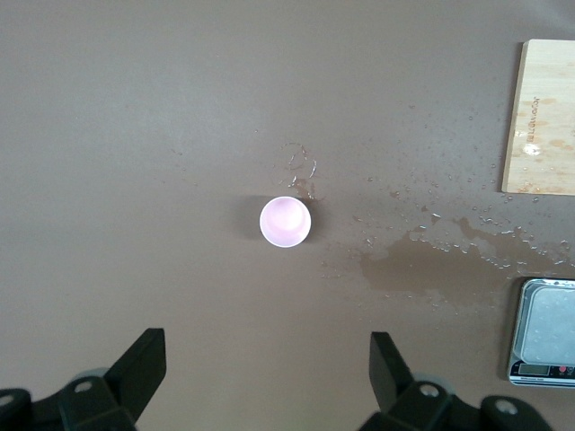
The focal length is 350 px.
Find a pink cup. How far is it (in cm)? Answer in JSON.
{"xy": [284, 219], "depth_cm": 57.4}
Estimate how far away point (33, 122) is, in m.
0.576
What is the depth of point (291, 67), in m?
0.560
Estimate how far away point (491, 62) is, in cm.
55.6
